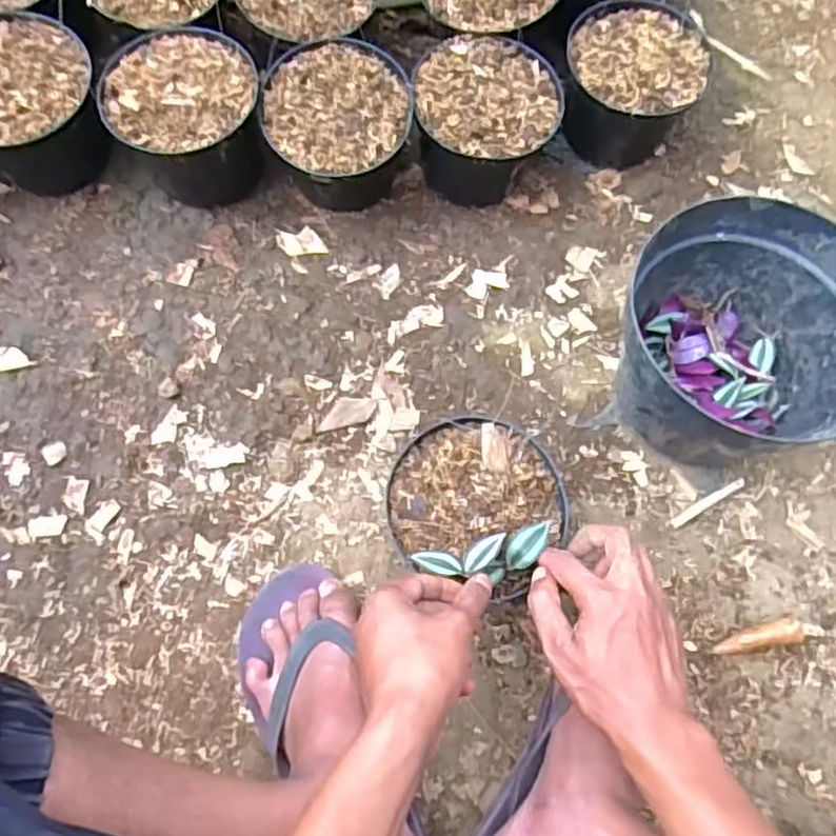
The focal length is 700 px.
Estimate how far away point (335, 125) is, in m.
0.67
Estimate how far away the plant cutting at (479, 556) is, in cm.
53.8
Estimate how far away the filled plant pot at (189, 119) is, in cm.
71.5
